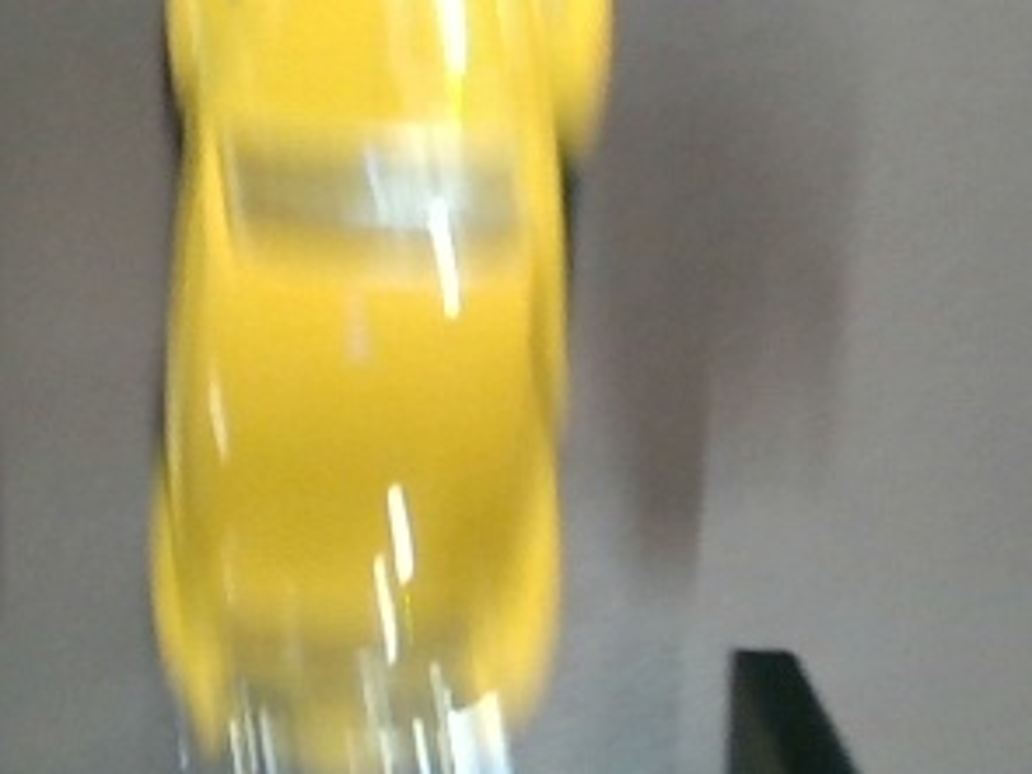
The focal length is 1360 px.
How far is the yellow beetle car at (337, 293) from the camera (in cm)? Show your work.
Physical size ~ 3.9 cm
Endpoints: (175, 289), (564, 299)
Apparent size = sqrt((564 - 175)**2 + (299 - 289)**2) = 389 px
Depth = focal length * physical size / apparent size = 1360 * 3.9 / 389 = 13.6 cm
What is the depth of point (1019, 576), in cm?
17.5
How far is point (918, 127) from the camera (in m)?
0.167
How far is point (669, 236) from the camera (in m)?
0.167
